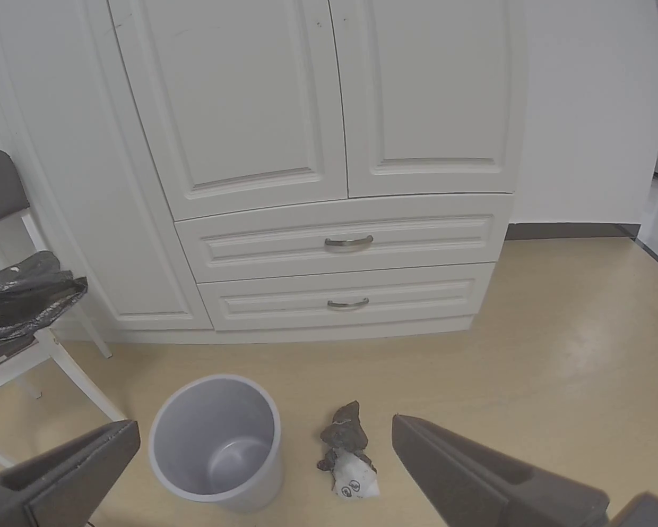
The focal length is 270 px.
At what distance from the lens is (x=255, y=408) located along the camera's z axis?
0.48m

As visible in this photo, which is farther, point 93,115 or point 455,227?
point 455,227

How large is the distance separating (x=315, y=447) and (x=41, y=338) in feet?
2.09

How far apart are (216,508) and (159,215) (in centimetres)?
68.5

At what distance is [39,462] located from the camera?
0.03 m

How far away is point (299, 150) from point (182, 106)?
0.812 feet

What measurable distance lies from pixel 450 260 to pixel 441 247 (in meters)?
0.05

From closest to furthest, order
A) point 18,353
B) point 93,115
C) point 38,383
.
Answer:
1. point 18,353
2. point 93,115
3. point 38,383

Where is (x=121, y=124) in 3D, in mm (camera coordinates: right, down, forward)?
(-412, -307, 435)

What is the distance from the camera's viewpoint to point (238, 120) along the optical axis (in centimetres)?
47.9

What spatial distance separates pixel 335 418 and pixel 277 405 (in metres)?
0.20

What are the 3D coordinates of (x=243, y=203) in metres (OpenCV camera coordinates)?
(-0.179, -0.133, 0.570)

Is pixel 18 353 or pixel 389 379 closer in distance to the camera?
pixel 18 353

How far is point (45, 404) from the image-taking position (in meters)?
0.54

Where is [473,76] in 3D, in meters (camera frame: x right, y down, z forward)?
(0.297, -0.357, 0.470)

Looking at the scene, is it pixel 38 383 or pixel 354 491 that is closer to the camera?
pixel 354 491

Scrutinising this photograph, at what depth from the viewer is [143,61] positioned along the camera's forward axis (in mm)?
381

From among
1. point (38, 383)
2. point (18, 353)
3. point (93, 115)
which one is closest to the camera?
point (18, 353)

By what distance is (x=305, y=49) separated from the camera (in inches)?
16.75

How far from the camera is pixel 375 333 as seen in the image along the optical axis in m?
0.83

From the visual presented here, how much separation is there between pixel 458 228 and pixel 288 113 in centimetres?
45.1

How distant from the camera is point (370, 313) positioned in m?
0.78

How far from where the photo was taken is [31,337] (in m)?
0.29
